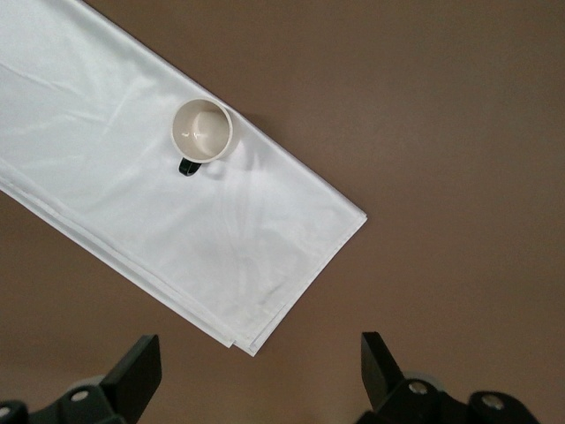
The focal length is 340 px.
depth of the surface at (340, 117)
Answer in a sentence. Its depth is about 57.2 cm.
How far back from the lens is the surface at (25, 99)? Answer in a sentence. I'd estimate 58.2 cm.
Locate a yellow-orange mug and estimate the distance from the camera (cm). The camera can't see the yellow-orange mug from here.
